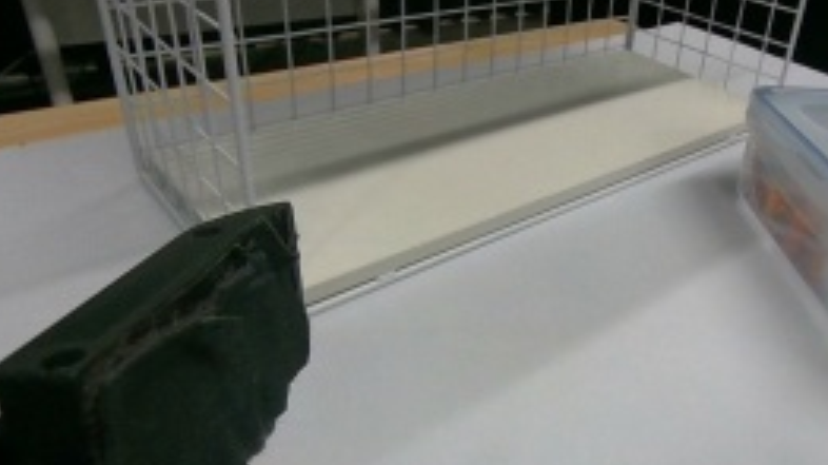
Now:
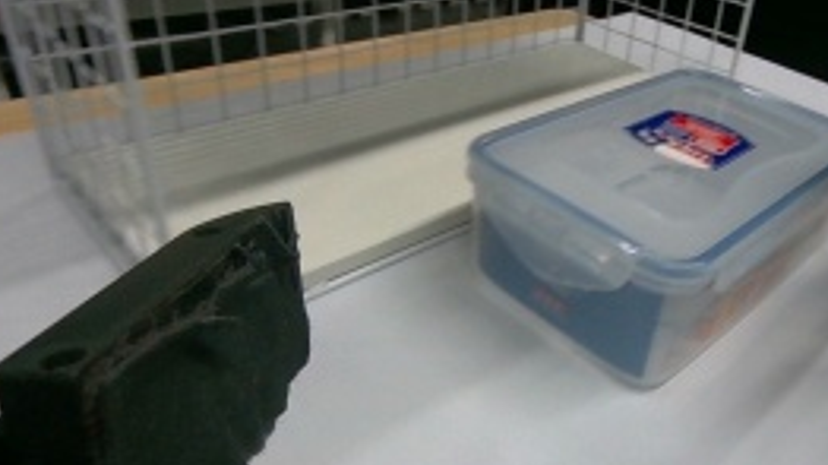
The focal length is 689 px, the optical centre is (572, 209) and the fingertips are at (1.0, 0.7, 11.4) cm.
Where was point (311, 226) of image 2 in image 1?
[375, 219]
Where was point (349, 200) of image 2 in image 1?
[411, 195]
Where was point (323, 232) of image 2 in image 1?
[387, 225]
